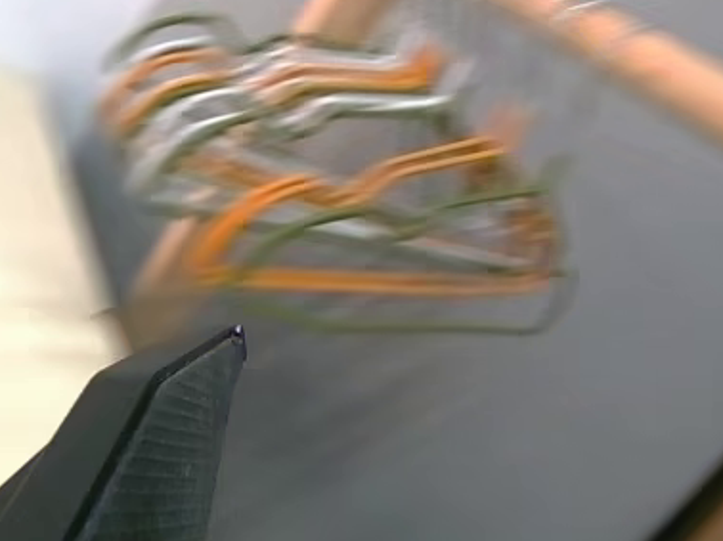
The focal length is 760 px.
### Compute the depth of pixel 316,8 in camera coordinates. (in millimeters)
Pixel 316,8 appears at a camera distance of 452 mm.

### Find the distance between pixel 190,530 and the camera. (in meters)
The range from the camera to pixel 190,530 is 0.085 m.

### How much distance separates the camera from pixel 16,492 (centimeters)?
Pixel 16,492 sits 6.7 cm from the camera.

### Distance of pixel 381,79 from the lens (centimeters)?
The z-distance from the camera to pixel 381,79 is 39.2 cm.

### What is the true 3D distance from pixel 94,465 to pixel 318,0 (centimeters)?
Measured in 3D, the distance from pixel 94,465 to pixel 318,0 is 42.4 cm.

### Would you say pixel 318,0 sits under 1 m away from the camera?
yes

